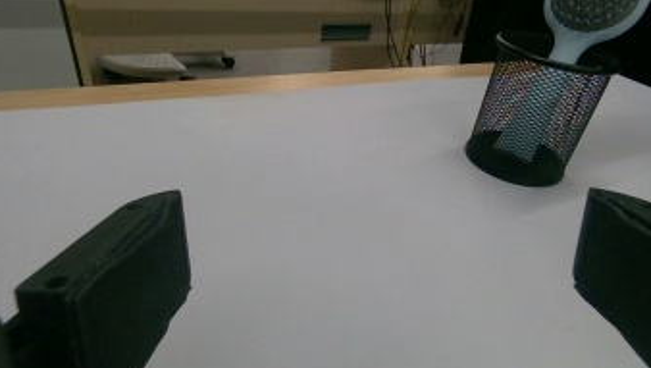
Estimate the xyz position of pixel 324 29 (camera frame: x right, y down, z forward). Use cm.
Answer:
(-0.3, -56.8, 153.6)

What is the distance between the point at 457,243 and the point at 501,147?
0.106m

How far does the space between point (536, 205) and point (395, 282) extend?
145 mm

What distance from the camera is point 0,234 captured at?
0.229m

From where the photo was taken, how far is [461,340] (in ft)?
0.658

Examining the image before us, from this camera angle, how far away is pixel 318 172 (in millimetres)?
311

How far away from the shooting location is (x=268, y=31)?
1.460 meters

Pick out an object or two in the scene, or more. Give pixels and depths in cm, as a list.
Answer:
- cup [534, 112]: 29.7 cm

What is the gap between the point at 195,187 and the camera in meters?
0.281

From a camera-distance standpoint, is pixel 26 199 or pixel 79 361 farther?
pixel 26 199

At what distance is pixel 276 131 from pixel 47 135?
17.2 centimetres

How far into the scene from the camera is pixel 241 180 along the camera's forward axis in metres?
0.293

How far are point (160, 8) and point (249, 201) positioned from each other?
1224mm

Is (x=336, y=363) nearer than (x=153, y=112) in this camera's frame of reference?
Yes

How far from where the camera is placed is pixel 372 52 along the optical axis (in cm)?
168.0

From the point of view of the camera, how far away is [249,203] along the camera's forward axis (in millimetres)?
272

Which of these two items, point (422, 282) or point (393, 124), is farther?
point (393, 124)

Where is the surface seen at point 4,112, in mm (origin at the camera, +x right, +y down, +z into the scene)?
(-257, -57, 338)
